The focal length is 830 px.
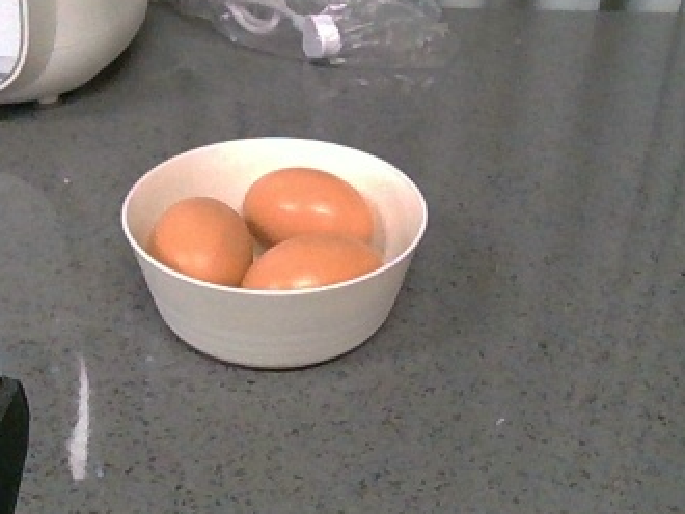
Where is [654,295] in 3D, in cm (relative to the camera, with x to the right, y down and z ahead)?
(13.4, 1.6, 36.6)

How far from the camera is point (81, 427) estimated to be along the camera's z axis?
0.927ft

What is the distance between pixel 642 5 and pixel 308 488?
617mm

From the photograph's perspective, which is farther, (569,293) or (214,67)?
(214,67)

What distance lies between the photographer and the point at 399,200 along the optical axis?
1.128 ft

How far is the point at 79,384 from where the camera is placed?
0.30 m

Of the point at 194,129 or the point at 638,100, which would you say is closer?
the point at 194,129

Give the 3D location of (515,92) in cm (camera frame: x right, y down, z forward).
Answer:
(11.5, -11.1, 55.8)

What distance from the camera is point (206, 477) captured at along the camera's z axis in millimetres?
269

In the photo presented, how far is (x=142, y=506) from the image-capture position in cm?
25.7

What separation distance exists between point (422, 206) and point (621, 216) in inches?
5.67

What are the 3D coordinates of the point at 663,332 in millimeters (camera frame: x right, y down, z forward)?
(129, 30, 344)

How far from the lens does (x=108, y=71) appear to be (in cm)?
56.3

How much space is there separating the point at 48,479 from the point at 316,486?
8.6 centimetres

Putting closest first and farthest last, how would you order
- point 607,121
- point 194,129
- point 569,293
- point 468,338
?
point 468,338 → point 569,293 → point 194,129 → point 607,121

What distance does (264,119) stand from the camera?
19.96 inches

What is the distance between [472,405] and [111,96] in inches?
13.25

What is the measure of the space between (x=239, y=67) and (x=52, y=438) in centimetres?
35.7

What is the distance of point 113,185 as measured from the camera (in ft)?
1.40

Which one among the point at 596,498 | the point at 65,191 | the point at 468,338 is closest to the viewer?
the point at 596,498

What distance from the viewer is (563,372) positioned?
0.32 m

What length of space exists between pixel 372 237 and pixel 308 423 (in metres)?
0.09

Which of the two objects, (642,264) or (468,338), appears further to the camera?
(642,264)
